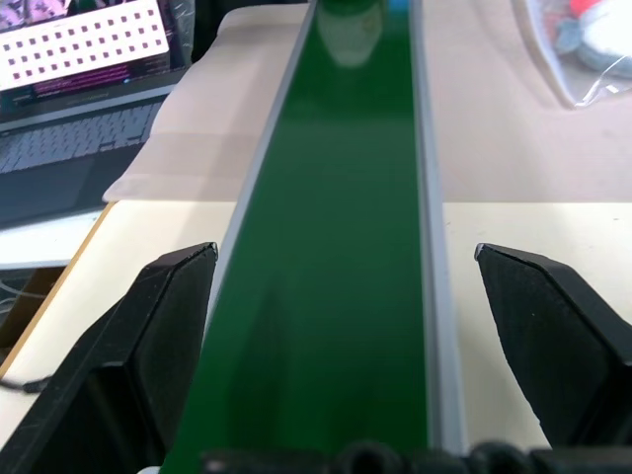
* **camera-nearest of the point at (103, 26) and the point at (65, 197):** the point at (65, 197)
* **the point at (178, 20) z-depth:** 53.0 cm
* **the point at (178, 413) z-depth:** 7.4 cm
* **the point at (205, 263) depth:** 9.6 cm
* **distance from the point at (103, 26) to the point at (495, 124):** 53.1 cm
